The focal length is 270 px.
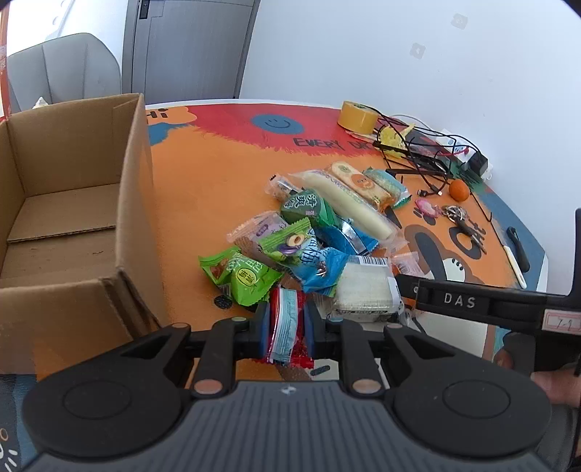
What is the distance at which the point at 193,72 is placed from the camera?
1526 millimetres

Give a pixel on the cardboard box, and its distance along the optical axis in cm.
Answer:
(72, 203), 20.3 cm

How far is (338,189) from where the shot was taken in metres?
0.27

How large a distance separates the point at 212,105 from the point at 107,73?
518 millimetres

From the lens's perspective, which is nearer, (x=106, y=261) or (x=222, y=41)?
(x=106, y=261)

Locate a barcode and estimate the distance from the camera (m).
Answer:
(372,261), 0.218 m

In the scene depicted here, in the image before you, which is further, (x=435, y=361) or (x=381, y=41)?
(x=381, y=41)

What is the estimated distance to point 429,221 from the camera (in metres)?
0.35

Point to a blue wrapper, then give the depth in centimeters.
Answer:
(323, 269), 18.6 centimeters

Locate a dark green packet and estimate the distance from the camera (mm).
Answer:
(306, 205), 235 mm

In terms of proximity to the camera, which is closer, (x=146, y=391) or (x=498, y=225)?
(x=146, y=391)

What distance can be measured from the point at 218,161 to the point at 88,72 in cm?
72.9

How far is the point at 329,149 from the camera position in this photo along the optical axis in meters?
0.42

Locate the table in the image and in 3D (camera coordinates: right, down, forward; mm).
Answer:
(225, 174), at (-72, -80, 303)

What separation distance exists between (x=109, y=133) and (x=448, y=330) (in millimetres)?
375

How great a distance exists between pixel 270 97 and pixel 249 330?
167.2 centimetres

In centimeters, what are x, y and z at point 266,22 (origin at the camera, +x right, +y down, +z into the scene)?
(-13.2, -142.2, 130.5)

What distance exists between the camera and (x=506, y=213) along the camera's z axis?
1.657 ft

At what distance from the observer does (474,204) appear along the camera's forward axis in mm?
454

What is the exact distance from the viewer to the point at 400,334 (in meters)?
0.09

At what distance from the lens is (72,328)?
8.1 centimetres

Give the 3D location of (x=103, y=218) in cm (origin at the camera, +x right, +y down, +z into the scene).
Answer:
(-16.6, -2.3, 20.2)
